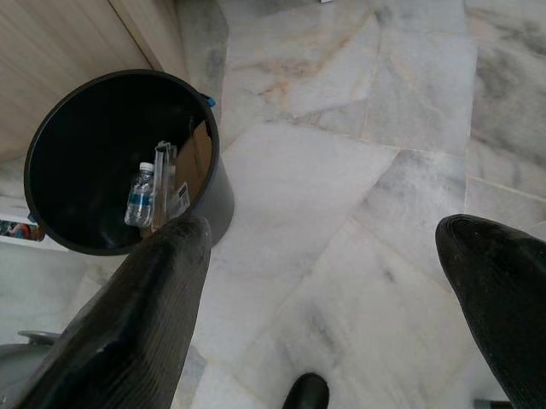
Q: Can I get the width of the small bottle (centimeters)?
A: Roughly 4.7 cm.
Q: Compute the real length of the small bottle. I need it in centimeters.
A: Roughly 13.0 cm.
